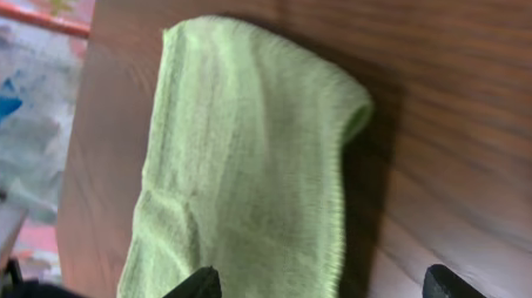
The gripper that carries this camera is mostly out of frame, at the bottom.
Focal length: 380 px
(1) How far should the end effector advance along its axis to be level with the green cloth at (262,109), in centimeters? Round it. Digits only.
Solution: 15
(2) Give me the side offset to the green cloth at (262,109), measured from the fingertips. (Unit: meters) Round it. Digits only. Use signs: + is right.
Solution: -0.03
